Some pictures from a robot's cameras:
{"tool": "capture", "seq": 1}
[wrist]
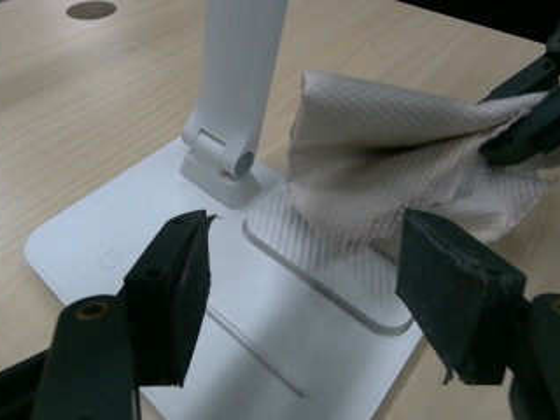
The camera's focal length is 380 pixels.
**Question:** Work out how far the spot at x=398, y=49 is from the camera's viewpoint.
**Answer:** 0.367 meters

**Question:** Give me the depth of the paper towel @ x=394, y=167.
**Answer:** 0.168 meters

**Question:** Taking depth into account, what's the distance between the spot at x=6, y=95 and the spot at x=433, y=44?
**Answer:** 0.380 meters

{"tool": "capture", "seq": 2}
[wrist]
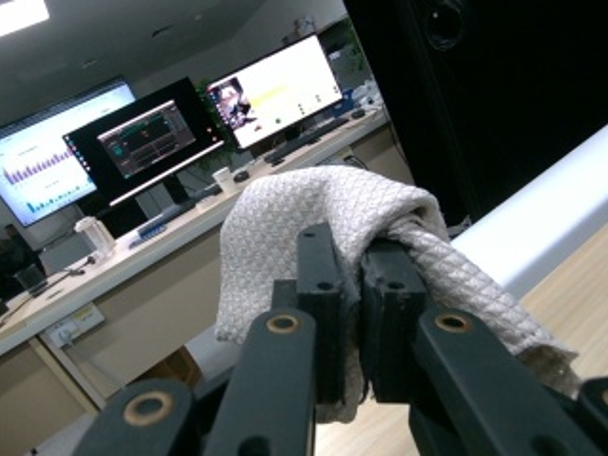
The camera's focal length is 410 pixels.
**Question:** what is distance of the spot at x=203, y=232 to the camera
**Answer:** 1.606 meters

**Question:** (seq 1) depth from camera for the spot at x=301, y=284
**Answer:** 0.170 meters

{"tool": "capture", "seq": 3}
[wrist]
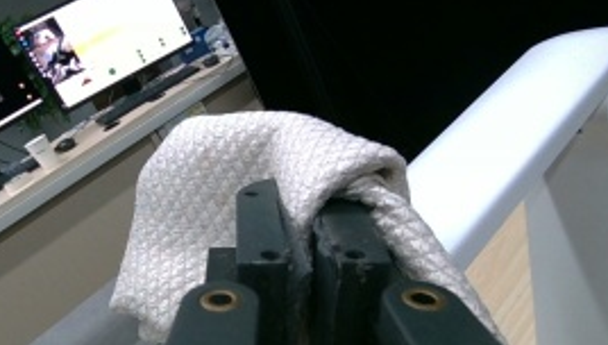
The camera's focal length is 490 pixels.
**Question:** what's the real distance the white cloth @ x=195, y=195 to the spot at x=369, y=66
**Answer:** 1.464 meters

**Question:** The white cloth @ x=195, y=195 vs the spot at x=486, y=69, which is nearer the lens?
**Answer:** the white cloth @ x=195, y=195

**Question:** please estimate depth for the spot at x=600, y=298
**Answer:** 0.217 meters

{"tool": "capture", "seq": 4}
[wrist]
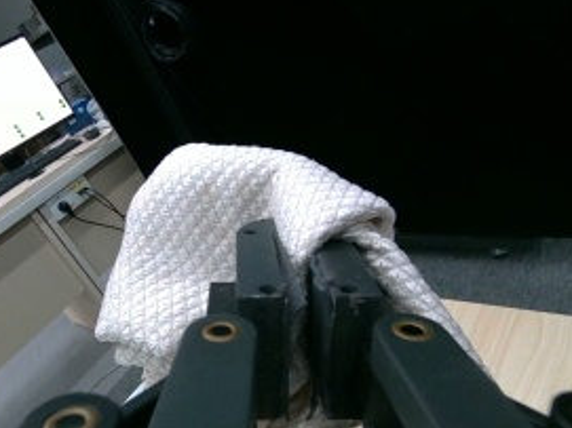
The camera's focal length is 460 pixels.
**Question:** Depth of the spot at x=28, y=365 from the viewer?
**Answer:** 2.029 meters

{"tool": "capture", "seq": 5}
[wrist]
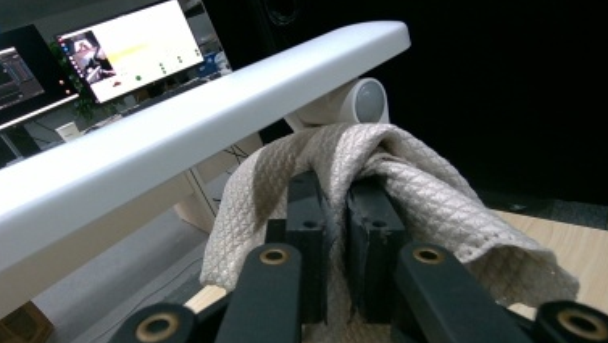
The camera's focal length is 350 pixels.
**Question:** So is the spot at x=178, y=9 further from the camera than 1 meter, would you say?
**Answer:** yes

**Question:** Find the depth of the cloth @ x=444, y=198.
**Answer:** 0.089 meters

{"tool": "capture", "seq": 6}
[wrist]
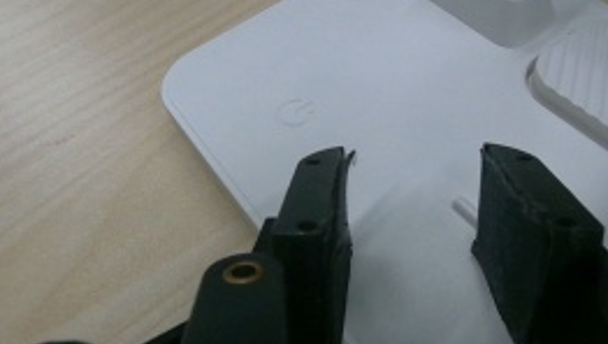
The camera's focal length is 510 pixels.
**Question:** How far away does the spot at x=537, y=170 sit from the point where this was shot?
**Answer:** 0.080 meters

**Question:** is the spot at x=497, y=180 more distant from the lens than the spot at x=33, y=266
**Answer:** no

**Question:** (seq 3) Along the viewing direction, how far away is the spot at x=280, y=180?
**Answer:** 0.109 meters

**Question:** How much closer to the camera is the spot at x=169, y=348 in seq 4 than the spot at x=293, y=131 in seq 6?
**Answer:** 0.022 meters

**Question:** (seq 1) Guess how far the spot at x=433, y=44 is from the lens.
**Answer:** 0.379 meters

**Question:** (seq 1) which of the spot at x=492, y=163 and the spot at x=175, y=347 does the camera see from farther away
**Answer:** the spot at x=492, y=163

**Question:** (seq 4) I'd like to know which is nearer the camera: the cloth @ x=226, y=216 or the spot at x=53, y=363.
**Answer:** the cloth @ x=226, y=216

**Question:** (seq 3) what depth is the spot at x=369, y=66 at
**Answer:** 1.533 meters

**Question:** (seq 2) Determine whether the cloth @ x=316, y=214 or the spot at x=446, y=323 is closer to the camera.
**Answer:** the spot at x=446, y=323

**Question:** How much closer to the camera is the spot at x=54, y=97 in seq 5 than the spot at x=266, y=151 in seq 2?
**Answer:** 0.548 meters

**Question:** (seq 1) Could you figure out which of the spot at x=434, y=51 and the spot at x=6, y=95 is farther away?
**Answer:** the spot at x=434, y=51

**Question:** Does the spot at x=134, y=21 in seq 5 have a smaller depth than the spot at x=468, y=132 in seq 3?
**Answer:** no

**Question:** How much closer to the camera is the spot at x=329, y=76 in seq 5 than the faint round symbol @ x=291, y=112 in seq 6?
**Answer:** 0.040 meters

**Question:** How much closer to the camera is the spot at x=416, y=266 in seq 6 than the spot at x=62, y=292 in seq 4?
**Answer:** 1.480 meters

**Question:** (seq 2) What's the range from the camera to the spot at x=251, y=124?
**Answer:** 2.067 meters

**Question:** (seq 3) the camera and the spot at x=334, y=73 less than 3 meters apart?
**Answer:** yes

